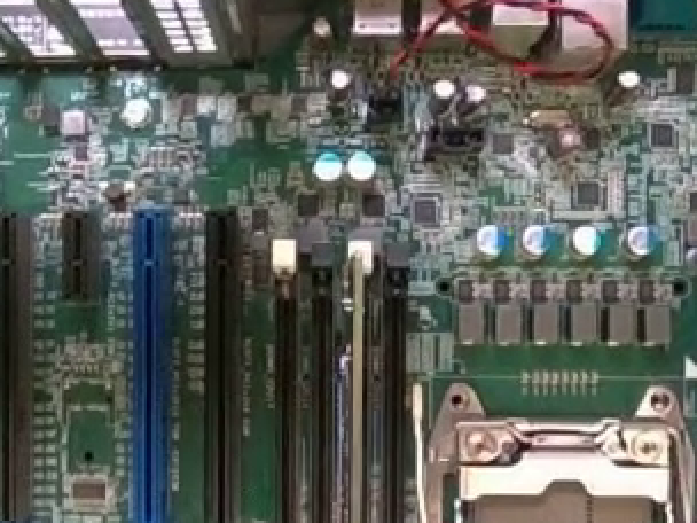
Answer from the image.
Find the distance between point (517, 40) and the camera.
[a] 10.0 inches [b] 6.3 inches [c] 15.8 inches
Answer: a
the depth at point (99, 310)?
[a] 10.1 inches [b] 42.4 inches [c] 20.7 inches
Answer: a
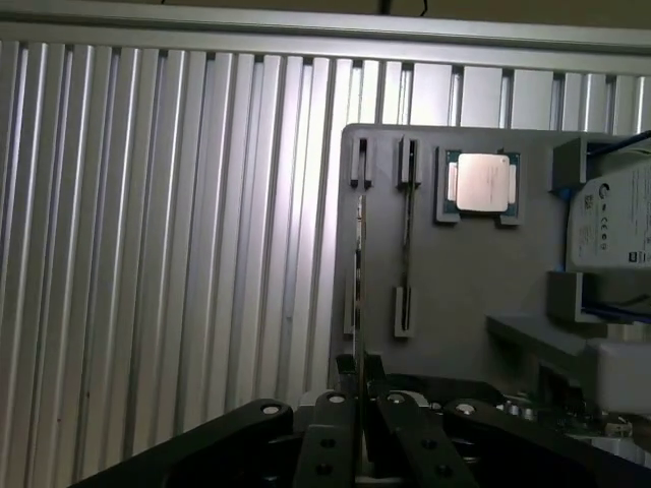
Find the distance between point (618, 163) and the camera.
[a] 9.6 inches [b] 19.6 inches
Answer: a
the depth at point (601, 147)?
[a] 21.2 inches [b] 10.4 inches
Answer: b
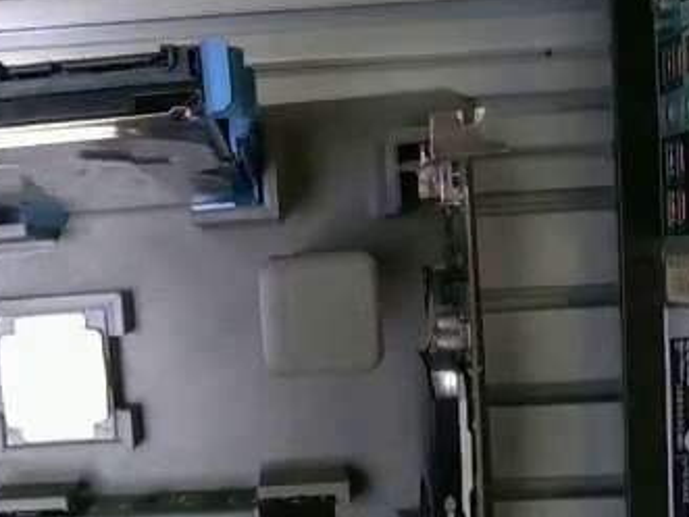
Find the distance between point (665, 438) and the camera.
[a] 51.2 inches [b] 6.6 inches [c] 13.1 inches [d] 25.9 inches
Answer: c
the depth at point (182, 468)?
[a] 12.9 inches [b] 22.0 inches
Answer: a
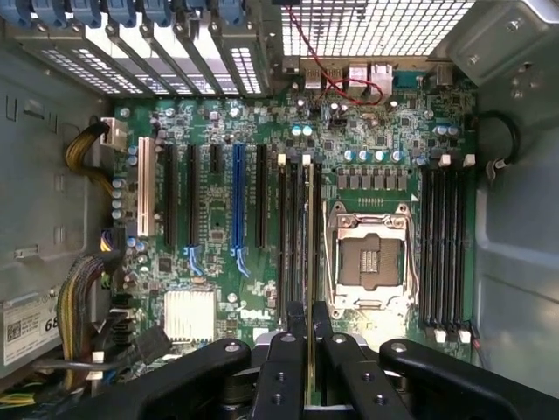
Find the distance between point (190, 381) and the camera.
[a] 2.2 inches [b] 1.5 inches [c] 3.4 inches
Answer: c
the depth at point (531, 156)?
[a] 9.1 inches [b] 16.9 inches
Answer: a
